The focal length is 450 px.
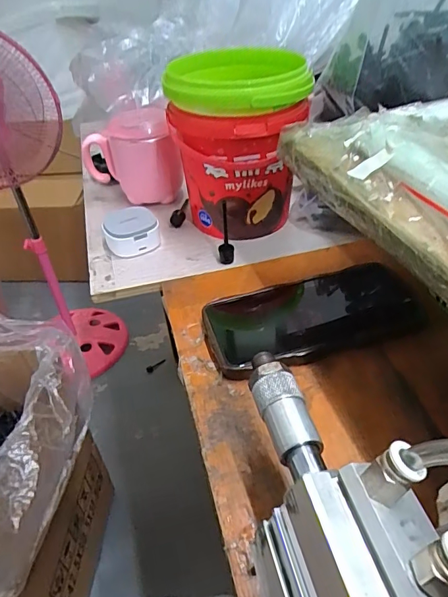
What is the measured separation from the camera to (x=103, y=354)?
1.334m

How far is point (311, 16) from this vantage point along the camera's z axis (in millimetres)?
491

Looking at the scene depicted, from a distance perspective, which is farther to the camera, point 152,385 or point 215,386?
point 152,385

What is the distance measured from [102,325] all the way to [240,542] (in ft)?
3.981

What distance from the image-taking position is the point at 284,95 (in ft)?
1.249

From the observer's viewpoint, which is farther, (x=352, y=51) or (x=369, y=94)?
(x=352, y=51)

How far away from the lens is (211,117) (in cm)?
38.6

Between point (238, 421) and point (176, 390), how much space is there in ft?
3.132

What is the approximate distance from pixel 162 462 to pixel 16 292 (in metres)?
0.927

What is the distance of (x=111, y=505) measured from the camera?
1030mm

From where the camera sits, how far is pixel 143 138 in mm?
474

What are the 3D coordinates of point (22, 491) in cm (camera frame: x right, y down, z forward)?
(-24.5, 23.4, 55.0)

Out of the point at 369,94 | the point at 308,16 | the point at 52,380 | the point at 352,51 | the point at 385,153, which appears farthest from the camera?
the point at 52,380

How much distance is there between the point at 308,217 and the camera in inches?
18.94

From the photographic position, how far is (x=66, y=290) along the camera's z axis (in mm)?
1645

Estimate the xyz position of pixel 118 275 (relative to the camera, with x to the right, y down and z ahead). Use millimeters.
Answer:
(-101, -22, 435)

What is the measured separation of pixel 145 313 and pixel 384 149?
1189 millimetres

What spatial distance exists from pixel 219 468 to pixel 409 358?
158mm

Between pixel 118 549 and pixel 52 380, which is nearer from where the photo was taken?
pixel 52 380

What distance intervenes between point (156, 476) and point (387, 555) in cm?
100.9

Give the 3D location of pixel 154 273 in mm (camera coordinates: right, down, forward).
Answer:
(-66, -24, 433)

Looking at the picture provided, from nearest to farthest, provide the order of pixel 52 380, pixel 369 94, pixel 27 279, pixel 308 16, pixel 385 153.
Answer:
1. pixel 385 153
2. pixel 369 94
3. pixel 308 16
4. pixel 52 380
5. pixel 27 279

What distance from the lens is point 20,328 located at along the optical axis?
2.573 feet
